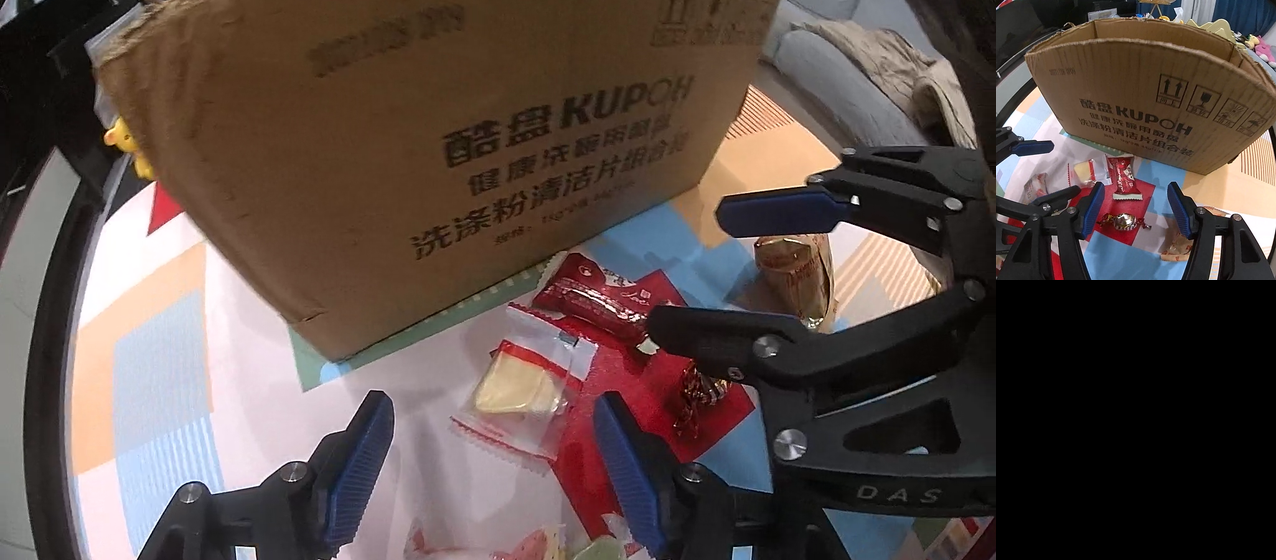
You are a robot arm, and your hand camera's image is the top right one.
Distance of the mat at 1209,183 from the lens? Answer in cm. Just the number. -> 16.5
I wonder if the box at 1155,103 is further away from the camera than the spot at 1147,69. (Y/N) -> Y
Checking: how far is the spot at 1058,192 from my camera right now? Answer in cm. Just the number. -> 10.0
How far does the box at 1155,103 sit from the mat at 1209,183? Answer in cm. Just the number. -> 14.8
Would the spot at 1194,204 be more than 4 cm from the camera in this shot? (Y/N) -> Y
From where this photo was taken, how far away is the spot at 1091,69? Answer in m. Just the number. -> 0.080
